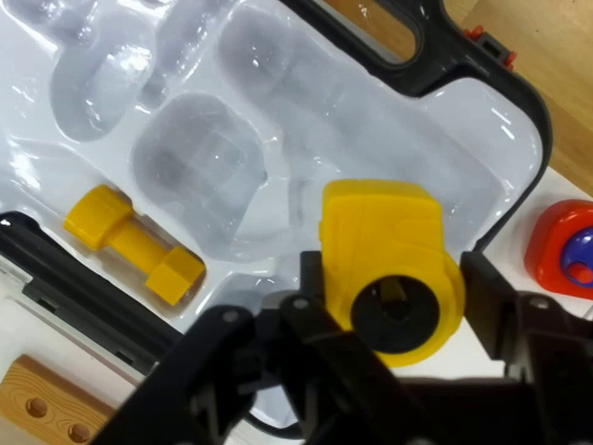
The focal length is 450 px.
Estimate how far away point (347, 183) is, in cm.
16.2
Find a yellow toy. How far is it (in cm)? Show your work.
Location: (98, 221)
Edges: (79, 201), (189, 288)
Apparent size = sqrt((189 - 79)^2 + (288 - 201)^2) = 140 px
Real size: about 6.6 cm
Distance from the camera = focal length * real size / apparent size = 450 * 6.6 / 140 = 21.2 cm
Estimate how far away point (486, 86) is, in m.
0.211
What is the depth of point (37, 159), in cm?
22.7
